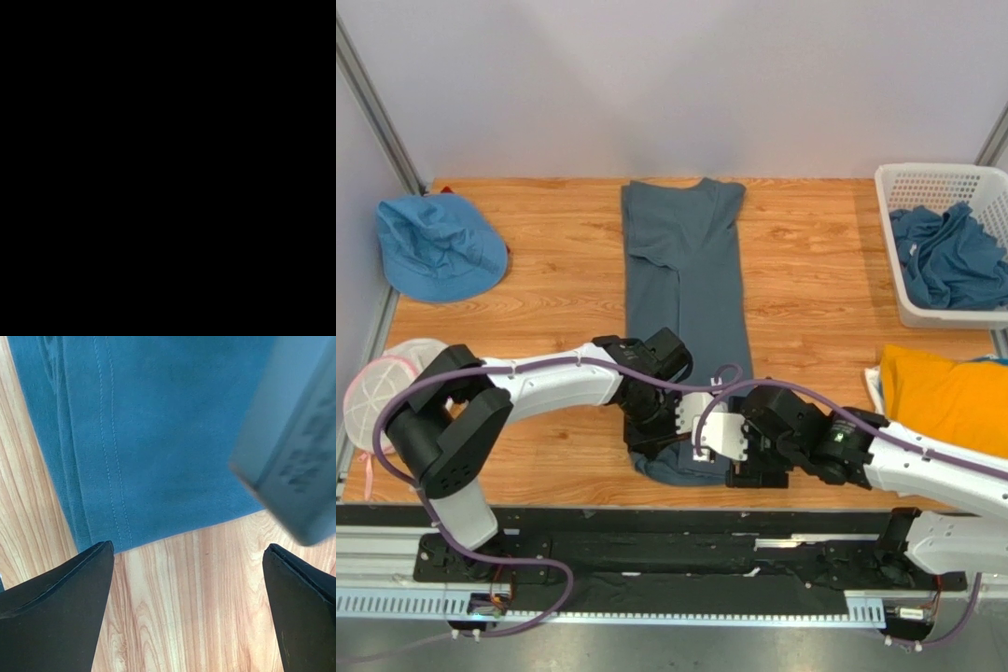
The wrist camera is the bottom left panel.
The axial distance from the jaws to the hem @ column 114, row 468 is 49 mm.
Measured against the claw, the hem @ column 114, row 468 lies left.
